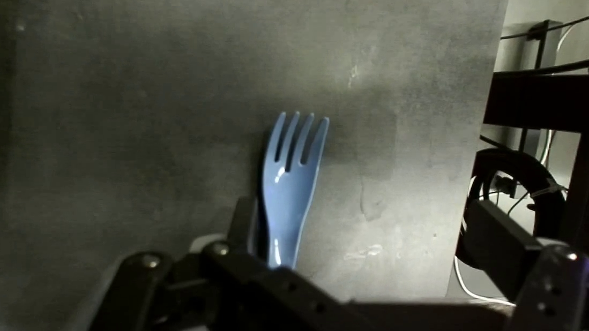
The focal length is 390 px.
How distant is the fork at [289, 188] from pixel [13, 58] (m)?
Approximately 0.121 metres.
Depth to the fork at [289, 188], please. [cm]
Looks like 18.7 centimetres.
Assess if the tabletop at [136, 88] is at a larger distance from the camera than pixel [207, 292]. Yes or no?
yes
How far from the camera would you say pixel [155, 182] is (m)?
Close to 0.170 metres.
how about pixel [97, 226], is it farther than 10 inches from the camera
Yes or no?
no
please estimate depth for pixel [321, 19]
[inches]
About 7.2 inches from the camera.
